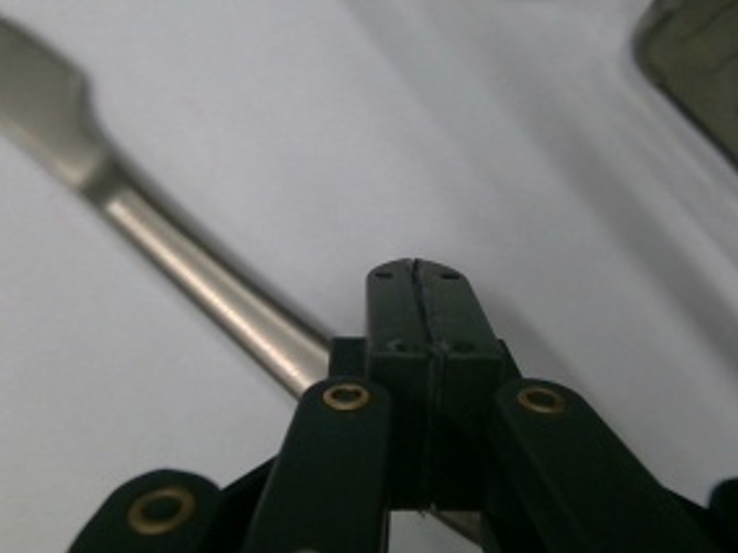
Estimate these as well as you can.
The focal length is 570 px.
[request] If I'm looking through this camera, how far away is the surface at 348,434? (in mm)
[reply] About 63 mm
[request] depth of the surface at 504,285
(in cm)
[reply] About 11.5 cm
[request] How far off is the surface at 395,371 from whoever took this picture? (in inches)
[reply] About 3.0 in
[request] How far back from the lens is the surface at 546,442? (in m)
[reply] About 0.063 m
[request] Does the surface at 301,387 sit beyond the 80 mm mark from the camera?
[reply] Yes
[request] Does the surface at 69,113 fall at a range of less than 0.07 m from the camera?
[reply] No
